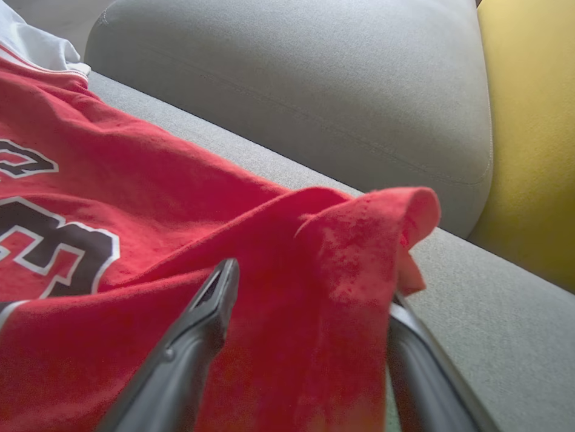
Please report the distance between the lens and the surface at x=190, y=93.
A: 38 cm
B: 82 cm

A

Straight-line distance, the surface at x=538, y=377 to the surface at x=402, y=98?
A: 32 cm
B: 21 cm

A

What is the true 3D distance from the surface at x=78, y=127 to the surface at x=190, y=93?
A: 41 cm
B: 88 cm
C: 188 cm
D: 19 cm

D

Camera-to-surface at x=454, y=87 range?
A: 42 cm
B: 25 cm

A

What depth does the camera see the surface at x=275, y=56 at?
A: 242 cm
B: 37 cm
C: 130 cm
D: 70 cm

B

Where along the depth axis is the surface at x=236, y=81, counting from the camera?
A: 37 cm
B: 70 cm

A

